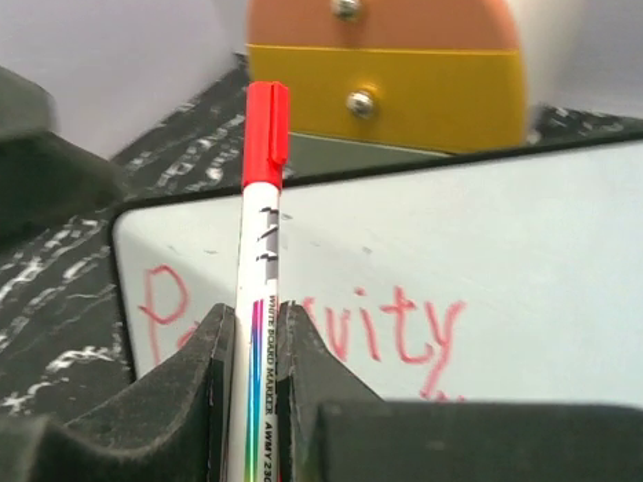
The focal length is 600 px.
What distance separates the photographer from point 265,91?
0.173 meters

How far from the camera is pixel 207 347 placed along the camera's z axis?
110mm

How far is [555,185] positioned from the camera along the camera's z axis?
0.862 ft

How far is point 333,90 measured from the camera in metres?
0.463

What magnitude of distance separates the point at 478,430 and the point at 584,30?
655 millimetres

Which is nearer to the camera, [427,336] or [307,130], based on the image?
[427,336]

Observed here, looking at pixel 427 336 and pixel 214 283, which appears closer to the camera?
pixel 427 336

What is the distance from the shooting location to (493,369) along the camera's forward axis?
28.0 centimetres

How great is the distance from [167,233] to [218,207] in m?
0.032

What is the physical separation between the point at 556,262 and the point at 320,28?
256 millimetres

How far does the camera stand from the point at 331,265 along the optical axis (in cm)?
29.1

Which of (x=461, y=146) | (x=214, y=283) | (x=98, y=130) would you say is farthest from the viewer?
(x=98, y=130)

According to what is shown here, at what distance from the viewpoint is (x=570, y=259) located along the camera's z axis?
266 millimetres

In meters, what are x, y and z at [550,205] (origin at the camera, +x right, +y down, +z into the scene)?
(0.099, -0.015, 0.264)

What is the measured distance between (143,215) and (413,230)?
140mm

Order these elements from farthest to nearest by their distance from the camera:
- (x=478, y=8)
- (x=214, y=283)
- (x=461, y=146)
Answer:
1. (x=461, y=146)
2. (x=478, y=8)
3. (x=214, y=283)

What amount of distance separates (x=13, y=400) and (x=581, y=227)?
45.5cm

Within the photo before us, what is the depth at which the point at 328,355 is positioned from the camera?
0.106 metres

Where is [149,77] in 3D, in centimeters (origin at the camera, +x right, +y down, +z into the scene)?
(-24.6, -23.2, 83.8)

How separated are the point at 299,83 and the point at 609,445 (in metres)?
0.464

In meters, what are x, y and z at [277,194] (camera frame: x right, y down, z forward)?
(-0.012, -0.012, 0.158)

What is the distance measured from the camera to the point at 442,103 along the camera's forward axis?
0.422 m

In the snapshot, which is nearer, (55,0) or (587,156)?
(587,156)
